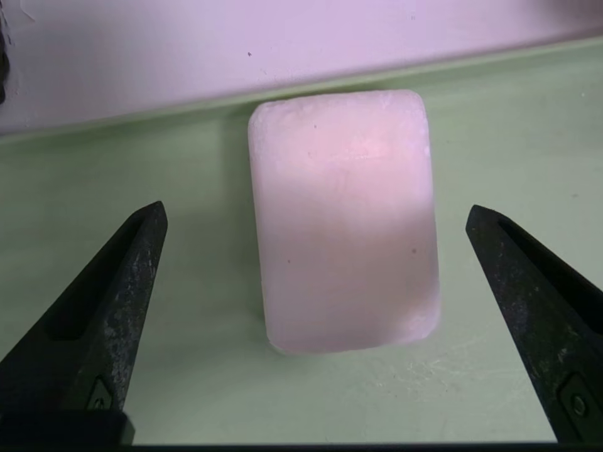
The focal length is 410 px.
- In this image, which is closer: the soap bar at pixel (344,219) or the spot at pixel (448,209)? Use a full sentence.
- Measured from the camera, the closer of the soap bar at pixel (344,219) and the spot at pixel (448,209) is the soap bar at pixel (344,219).
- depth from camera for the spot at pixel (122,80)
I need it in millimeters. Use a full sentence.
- From the viewpoint of this photo, the spot at pixel (122,80) is 156mm away.
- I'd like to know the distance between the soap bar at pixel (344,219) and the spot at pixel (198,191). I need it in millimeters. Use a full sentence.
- The 3D distance between the soap bar at pixel (344,219) and the spot at pixel (198,191) comes to 61mm.
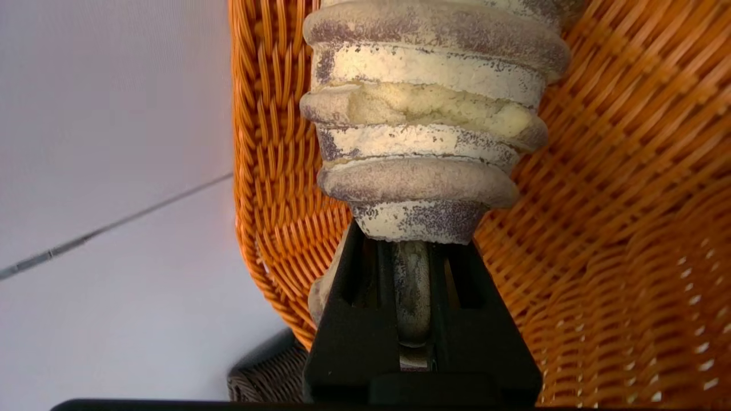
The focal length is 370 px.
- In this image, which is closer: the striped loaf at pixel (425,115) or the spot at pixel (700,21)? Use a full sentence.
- Measured from the camera, the closer of the striped loaf at pixel (425,115) and the spot at pixel (700,21) is the striped loaf at pixel (425,115).
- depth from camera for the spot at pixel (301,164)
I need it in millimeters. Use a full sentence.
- From the viewpoint of this photo, the spot at pixel (301,164) is 200mm away.
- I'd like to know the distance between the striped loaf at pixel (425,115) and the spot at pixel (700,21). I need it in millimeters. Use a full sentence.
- The 3D distance between the striped loaf at pixel (425,115) and the spot at pixel (700,21) comes to 98mm.
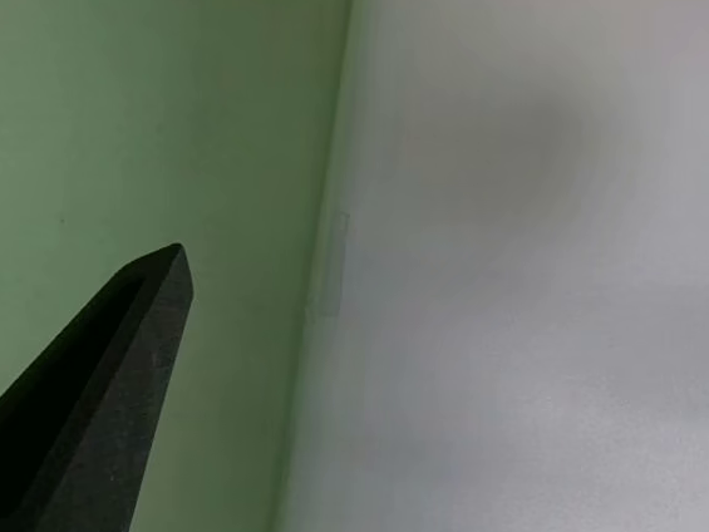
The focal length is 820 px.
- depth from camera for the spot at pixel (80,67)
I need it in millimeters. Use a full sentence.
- From the viewpoint of this photo, the spot at pixel (80,67) is 248mm away.
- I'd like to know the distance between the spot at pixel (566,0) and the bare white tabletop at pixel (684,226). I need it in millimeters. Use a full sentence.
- The 3D distance between the spot at pixel (566,0) and the bare white tabletop at pixel (684,226) comes to 73mm.
